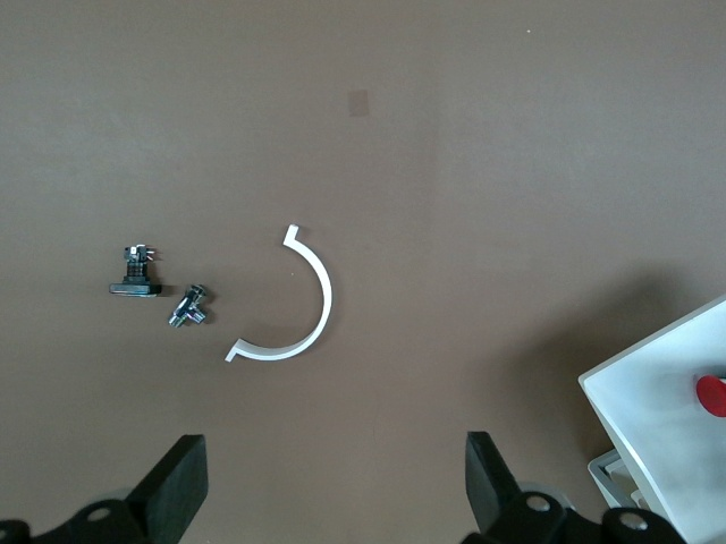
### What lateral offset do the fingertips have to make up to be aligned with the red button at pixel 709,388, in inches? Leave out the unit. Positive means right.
12.9

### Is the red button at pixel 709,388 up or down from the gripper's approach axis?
down

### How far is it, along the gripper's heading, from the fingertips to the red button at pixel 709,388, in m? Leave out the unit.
0.235

